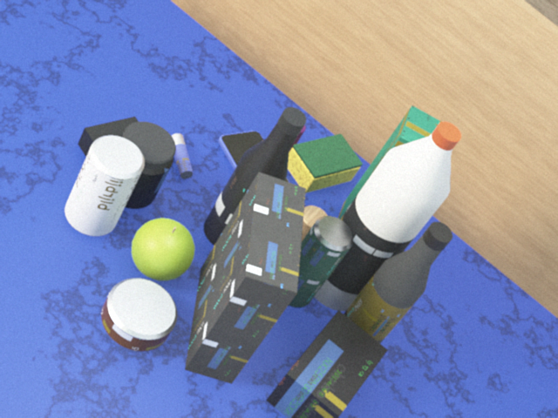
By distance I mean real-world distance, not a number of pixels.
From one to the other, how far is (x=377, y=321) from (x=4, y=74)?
58.8 cm

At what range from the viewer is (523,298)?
1.692 meters

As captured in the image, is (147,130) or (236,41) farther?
(236,41)

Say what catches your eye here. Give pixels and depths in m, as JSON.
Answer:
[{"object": "bottle", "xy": [398, 284], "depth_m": 1.399}, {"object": "box", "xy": [328, 372], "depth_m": 1.384}]

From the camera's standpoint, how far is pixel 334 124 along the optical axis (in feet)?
6.587

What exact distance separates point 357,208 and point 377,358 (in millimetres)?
183

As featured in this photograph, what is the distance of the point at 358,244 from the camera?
1448 millimetres

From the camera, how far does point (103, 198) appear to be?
4.576 feet

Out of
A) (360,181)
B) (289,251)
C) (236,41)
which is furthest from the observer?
(236,41)

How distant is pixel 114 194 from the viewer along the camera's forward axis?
1.391 meters

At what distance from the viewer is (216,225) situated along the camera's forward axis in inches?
59.17

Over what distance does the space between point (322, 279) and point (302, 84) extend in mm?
613

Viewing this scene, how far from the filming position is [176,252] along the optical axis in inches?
55.37

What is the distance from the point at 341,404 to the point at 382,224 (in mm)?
219

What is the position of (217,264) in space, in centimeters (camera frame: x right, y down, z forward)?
(-7.3, 6.6, 140.2)

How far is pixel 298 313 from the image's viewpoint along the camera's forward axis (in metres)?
1.508

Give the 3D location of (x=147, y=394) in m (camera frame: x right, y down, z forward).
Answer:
(-0.149, 0.212, 1.345)

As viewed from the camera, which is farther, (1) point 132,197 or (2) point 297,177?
(2) point 297,177
